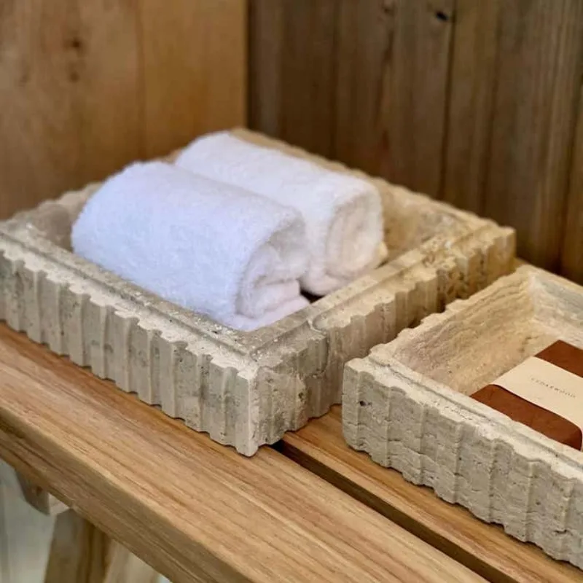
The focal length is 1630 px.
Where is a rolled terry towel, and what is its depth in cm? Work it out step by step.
Pixel: (196, 243)
Edge pixels: (87, 205), (299, 284)
Span in the image = √((299 - 87)² + (284 - 205)²) = 226 px
True span ≈ 13.5 cm
Depth = focal length × true span / span in the image = 1630 × 13.5 / 226 = 97.4 cm
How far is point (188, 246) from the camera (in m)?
0.96
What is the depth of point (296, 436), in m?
0.93
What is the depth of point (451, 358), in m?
0.94
